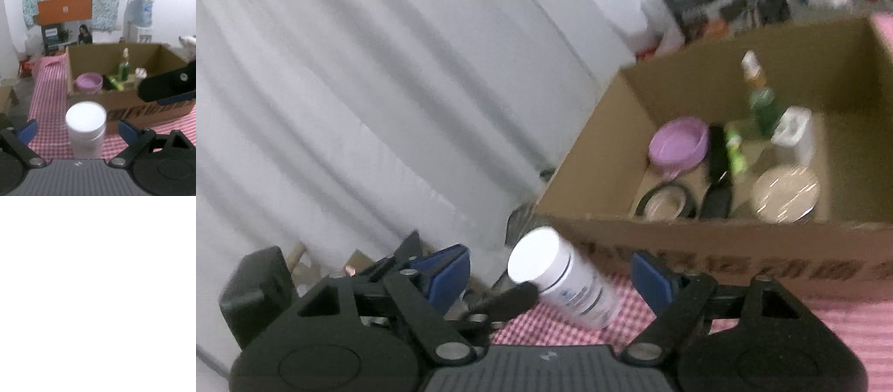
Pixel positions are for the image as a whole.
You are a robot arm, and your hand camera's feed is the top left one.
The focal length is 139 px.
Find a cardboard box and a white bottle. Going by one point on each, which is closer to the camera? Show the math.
Cardboard box: at (129, 99), depth ≈ 21.3 cm
White bottle: at (85, 133), depth ≈ 15.7 cm
Comparison: 15.7 < 21.3
Answer: white bottle
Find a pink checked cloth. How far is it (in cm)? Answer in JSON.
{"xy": [49, 95], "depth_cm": 38.5}
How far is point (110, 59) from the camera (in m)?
0.412
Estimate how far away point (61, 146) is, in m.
0.256
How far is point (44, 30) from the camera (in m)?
1.073
